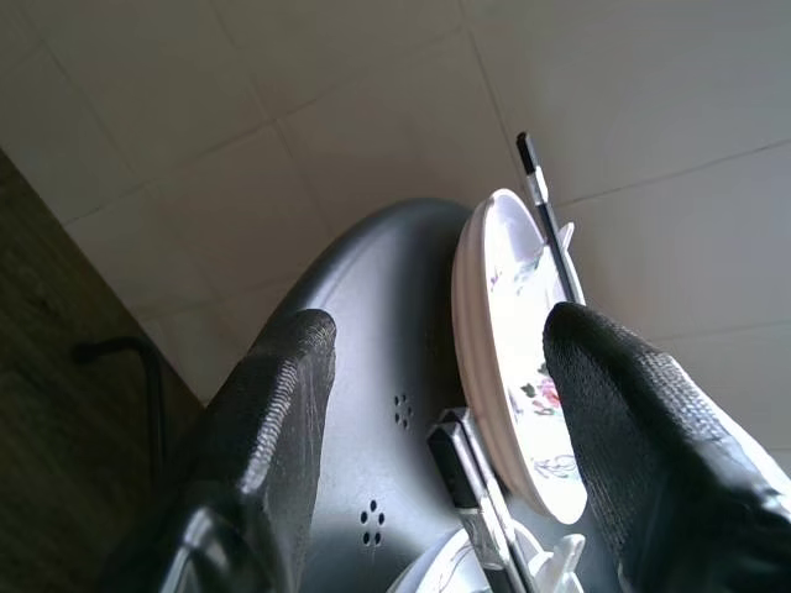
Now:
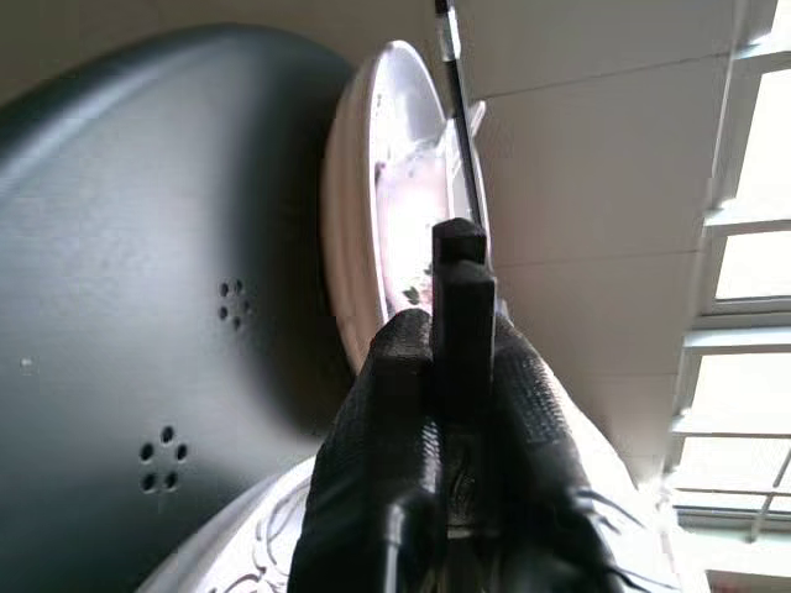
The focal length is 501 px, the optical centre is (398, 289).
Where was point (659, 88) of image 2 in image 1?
[733, 173]
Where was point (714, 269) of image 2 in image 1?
out of view
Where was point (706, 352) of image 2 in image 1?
out of view
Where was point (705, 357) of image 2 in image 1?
out of view
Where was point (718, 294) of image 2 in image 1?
out of view
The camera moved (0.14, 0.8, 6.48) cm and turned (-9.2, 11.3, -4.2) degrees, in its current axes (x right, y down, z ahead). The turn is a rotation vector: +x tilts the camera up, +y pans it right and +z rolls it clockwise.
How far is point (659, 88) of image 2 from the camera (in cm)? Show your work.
Same point in image 1: (733, 173)
Lens distortion: small
With the camera's turn undone = (733, 173) rotated by (9.2, -11.3, 4.2) degrees = (626, 122)
Parallax in y = 122 - 88 = 34 px
Pixels from centre = 122 - 289 = -167 px
Depth = (focal length * move down - pixels from centre * move ahead) / parallax = (501 * 0.8 - (-167) * 6.48) / 34 = (400.8 - (-1082.16)) / 34 = 1482.96 / 34 = 43.6 cm
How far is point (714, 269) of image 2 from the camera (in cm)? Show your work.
Same point in image 1: out of view, so can't triangulate
Estimated depth ~ 68.5 cm
